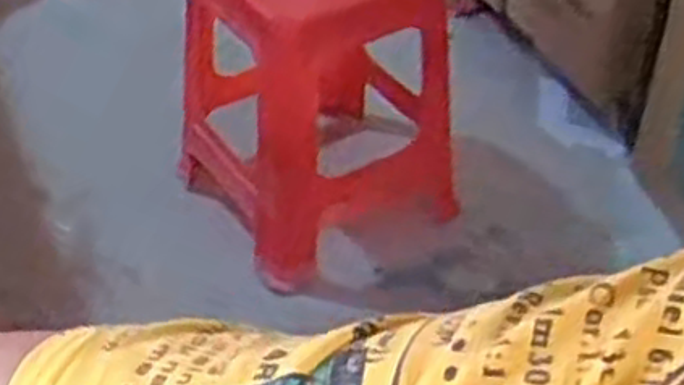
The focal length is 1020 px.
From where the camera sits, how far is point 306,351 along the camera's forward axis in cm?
27.4

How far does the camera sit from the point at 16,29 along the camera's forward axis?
6.921ft

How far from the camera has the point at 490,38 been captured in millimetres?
1934

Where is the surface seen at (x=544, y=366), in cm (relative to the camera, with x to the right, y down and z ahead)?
(4.6, 4.0, 24.1)

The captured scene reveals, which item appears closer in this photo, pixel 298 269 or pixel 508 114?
pixel 298 269

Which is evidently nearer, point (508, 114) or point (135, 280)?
point (135, 280)

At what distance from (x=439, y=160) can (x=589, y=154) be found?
302 mm

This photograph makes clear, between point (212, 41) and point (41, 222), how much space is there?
395 mm

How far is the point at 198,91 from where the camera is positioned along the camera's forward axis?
1.65 metres

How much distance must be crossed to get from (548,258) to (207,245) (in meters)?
0.56

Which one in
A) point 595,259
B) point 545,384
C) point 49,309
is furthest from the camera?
point 595,259

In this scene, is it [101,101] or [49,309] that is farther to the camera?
[101,101]

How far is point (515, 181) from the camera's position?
1.74 metres

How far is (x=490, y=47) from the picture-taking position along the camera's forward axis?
6.335 ft

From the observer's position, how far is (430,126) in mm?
1713

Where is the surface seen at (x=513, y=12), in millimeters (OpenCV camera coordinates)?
(297, -315, 1832)

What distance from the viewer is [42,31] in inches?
82.48

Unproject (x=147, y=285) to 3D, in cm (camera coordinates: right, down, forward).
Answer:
(-31.5, 15.1, 164.0)

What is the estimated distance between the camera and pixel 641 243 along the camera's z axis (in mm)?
1733

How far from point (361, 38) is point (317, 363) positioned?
4.370ft

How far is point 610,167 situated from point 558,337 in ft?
5.30

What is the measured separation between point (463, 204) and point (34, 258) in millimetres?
709

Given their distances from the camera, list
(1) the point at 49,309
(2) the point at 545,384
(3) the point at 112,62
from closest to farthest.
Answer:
(2) the point at 545,384 → (1) the point at 49,309 → (3) the point at 112,62
